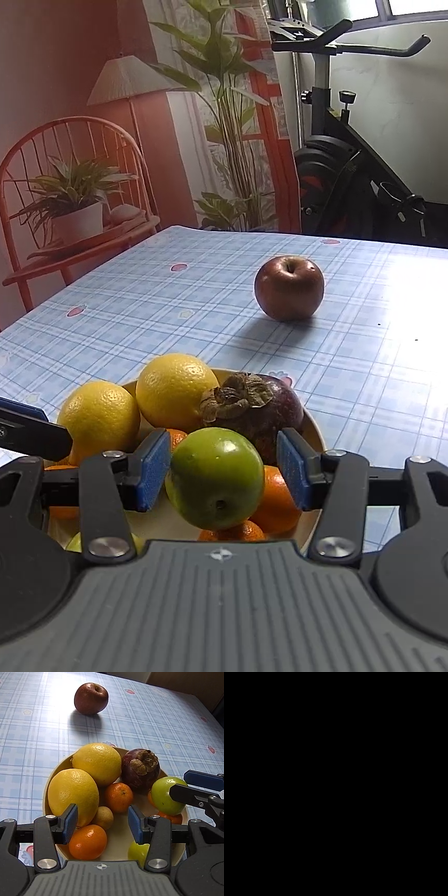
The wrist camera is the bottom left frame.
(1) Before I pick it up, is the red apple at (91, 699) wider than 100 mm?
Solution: No
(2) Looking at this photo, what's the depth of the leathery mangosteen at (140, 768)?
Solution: About 231 mm
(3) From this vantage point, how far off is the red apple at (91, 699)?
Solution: About 323 mm
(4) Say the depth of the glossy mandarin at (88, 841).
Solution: About 172 mm
